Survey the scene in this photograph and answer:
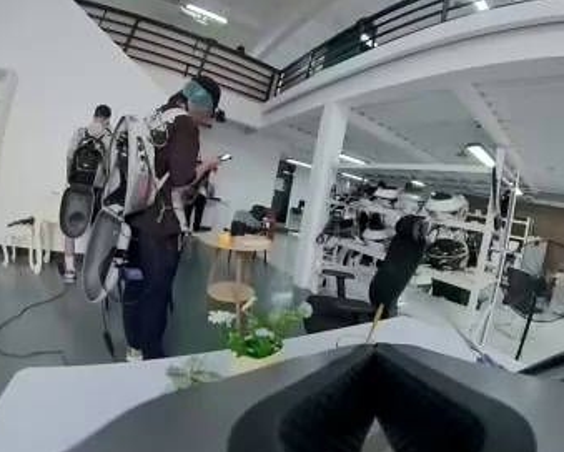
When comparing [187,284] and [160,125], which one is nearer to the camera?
[160,125]

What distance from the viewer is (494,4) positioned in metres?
1.348

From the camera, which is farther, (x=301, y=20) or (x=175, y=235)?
(x=301, y=20)

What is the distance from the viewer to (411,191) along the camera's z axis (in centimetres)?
204.2

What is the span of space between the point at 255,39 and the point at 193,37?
3.509 metres

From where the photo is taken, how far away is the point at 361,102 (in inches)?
103.55

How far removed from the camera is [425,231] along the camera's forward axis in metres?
1.286

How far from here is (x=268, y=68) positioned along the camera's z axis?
4.926m

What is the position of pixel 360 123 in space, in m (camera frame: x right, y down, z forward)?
(1.146, -1.632, 3.654)

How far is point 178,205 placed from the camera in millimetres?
1335

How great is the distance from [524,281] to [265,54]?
26.142 ft

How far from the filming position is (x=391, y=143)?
406.6cm

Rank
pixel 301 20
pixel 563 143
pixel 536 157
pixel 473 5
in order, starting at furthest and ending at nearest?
pixel 301 20
pixel 536 157
pixel 563 143
pixel 473 5

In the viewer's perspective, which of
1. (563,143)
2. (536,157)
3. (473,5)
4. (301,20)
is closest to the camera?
(473,5)

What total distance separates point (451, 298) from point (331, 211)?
178.4 centimetres

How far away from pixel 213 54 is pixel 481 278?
5.493m

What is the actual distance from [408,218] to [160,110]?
153.5cm

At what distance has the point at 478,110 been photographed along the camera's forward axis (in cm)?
199.7

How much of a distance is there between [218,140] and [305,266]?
3.771 metres

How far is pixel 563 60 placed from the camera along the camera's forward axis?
2.399 feet

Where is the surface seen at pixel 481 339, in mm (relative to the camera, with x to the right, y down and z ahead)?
(1742, 1114, 1693)

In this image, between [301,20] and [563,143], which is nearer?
[563,143]

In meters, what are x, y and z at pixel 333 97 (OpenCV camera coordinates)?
(0.547, -1.590, 2.859)
